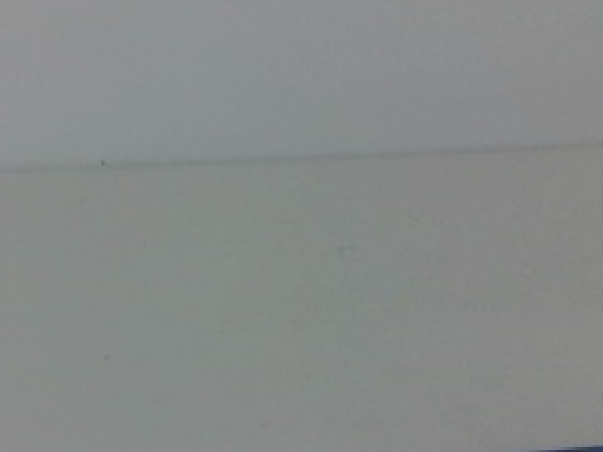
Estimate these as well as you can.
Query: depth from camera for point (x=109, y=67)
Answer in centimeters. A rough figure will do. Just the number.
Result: 60
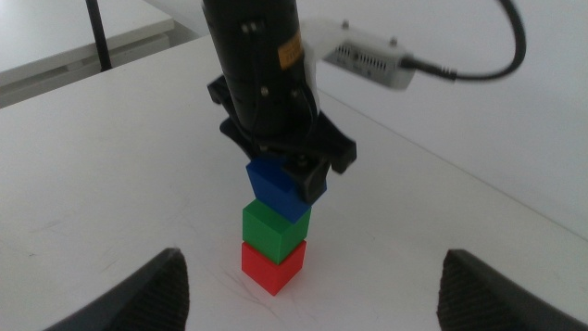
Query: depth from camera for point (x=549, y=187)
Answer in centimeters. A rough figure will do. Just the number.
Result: 57
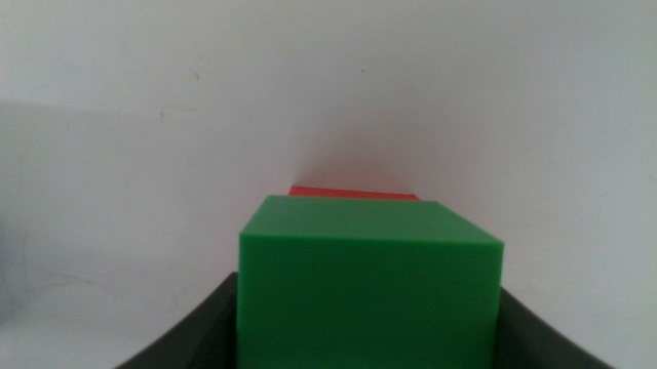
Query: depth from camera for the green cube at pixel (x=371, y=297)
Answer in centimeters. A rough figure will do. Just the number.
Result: 9
